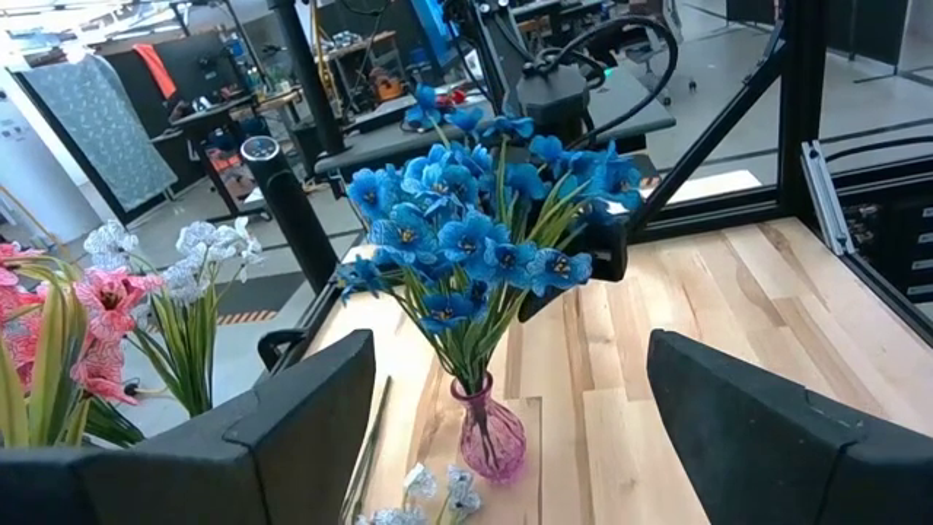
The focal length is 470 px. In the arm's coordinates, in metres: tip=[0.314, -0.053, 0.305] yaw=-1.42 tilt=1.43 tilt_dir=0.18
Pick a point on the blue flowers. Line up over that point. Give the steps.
Blue flowers: at (467, 232)
Where the gripper would land: below the image
Offset right in the image ≈ -0.019 m
Offset up in the image ≈ 0.137 m
Image right, in the arm's axes = (cos(yaw), sin(yaw)) = (cos(-1.42), sin(-1.42)) = (0.150, -0.989)
Image up, in the arm's axes = (-sin(yaw), cos(yaw)) = (0.989, 0.150)
Move = offset right × image right + offset up × image up = -0.019 × (0.150, -0.989) + 0.137 × (0.989, 0.150) = (0.133, 0.039) m
New position = tip + move = (0.314, -0.053) + (0.133, 0.039) = (0.447, -0.014) m
Distance to move = √(0.133² + 0.039²) = 0.139 m
Lined up to begin with (within 0.02 m)? 0.139 ≥ 0.02, so no
